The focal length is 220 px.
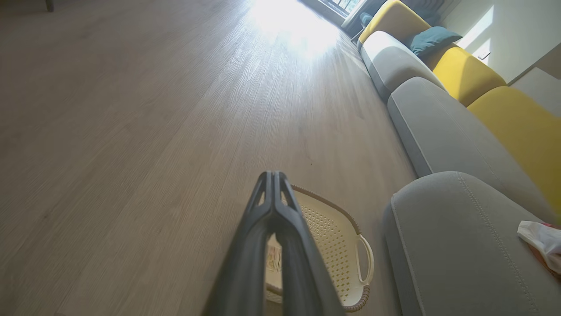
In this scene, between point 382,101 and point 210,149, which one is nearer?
point 210,149

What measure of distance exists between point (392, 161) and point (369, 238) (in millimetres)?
605

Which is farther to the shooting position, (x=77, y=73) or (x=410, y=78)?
(x=410, y=78)

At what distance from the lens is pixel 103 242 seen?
0.402 metres

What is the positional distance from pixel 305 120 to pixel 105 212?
32.03 inches

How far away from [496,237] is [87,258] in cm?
85.4

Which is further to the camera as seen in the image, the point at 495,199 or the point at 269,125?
the point at 269,125

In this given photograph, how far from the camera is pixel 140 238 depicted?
43.3cm

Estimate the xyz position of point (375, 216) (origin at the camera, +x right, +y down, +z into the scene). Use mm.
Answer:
(382, 255, 831)

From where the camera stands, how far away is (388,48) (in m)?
1.954

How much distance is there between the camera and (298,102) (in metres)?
1.101

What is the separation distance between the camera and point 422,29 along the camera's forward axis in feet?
7.422

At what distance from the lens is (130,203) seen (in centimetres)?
46.6

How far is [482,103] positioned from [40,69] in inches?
93.67

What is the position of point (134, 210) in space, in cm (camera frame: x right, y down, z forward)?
(-31.4, 13.0, 46.1)

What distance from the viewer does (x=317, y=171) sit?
2.739 ft

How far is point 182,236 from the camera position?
47.3 centimetres

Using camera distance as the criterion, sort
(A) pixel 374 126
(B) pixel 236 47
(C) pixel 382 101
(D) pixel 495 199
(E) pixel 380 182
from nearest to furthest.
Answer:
(D) pixel 495 199 → (E) pixel 380 182 → (B) pixel 236 47 → (A) pixel 374 126 → (C) pixel 382 101

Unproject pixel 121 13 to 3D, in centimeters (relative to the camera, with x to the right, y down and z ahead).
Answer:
(-66.3, -58.1, 87.5)

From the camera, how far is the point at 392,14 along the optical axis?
2.282 metres

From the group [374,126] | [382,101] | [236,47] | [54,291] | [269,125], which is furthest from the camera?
[382,101]

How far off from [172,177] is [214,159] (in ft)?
0.424

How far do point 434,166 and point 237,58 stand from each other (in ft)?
3.772
